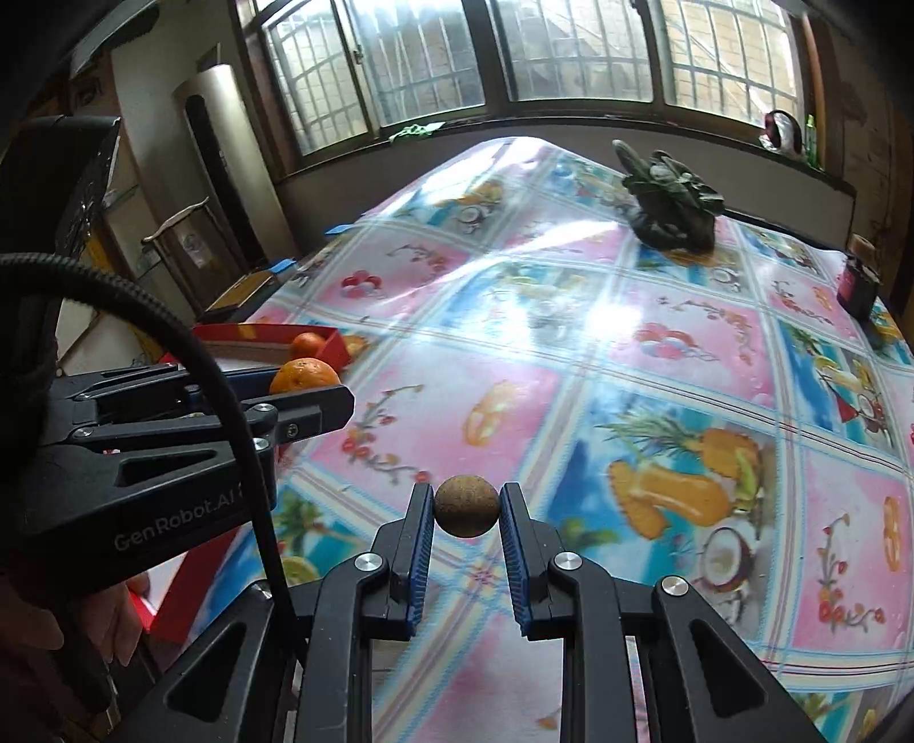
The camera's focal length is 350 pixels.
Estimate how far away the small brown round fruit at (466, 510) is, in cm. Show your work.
Physical size ≈ 2.2 cm
Opposite edges: (466, 475), (466, 538)
Apparent size = 538 - 475 = 63 px
Distance from the camera = focal length * physical size / apparent size = 350 * 2.2 / 63 = 12.2 cm
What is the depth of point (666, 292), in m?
0.26
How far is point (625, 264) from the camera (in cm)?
30.5
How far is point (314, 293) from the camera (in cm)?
35.7
